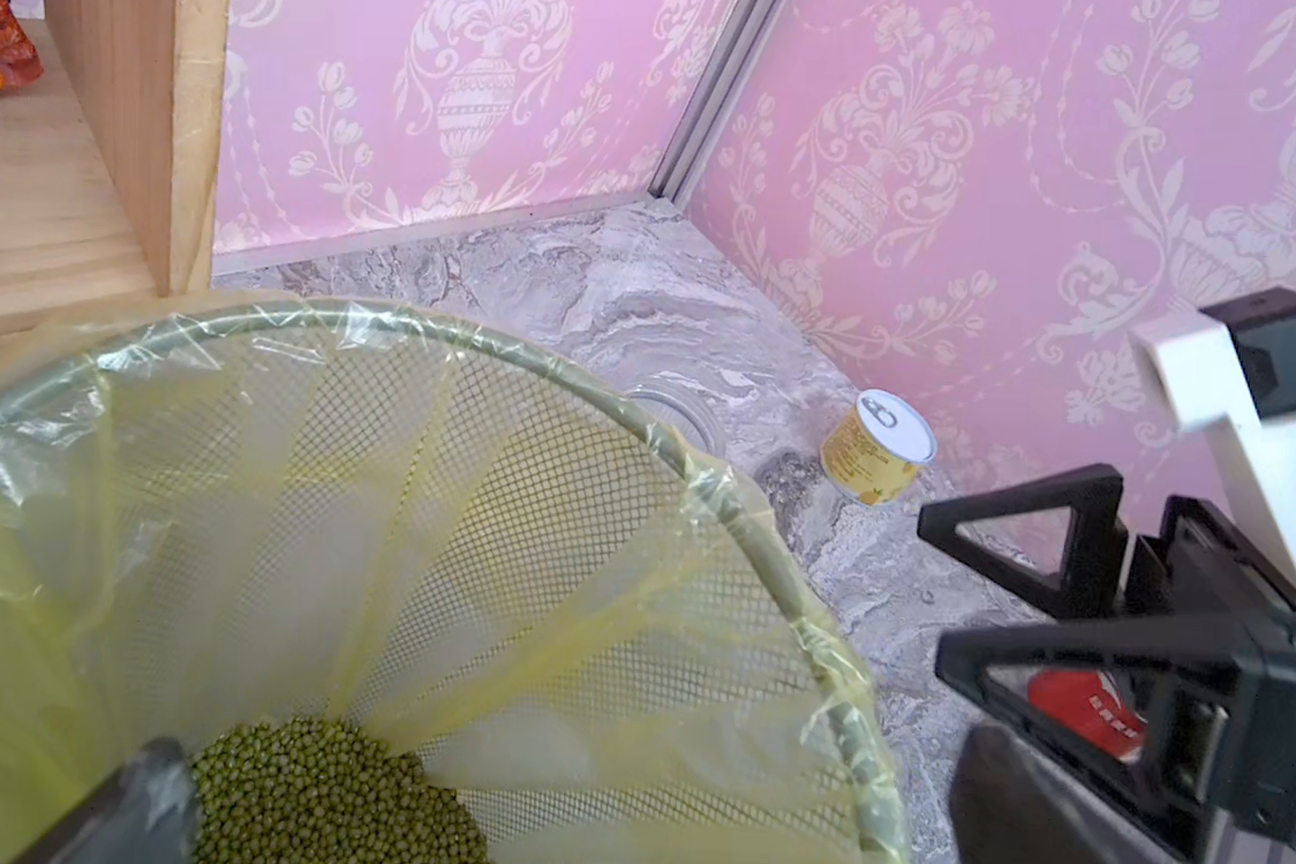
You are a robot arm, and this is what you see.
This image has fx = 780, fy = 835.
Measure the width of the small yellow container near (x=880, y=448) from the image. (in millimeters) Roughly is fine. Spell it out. Ninety-two millimetres.
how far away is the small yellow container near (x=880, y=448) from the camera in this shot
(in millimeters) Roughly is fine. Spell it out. Six hundred fifty-one millimetres.
